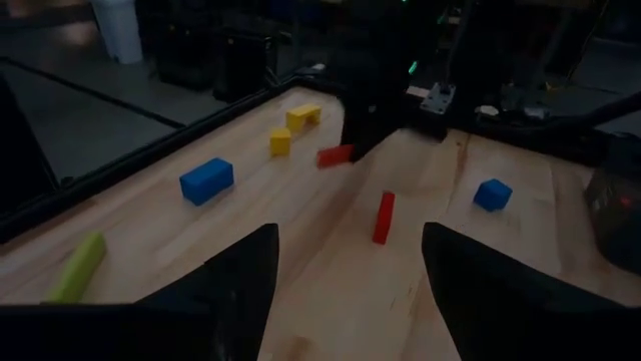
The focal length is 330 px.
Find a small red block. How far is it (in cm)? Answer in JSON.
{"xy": [384, 219], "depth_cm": 36.2}
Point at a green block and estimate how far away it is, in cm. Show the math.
Pixel: (81, 266)
Edges: (66, 263), (90, 277)
Apparent size = √((90 − 66)² + (277 − 263)²) = 28 px
True size ≈ 2.3 cm
Depth = focal length × true size / apparent size = 330 × 2.3 / 28 = 27.1 cm
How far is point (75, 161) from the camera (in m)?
1.807
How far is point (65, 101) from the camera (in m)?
2.391
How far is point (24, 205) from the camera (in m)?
0.350
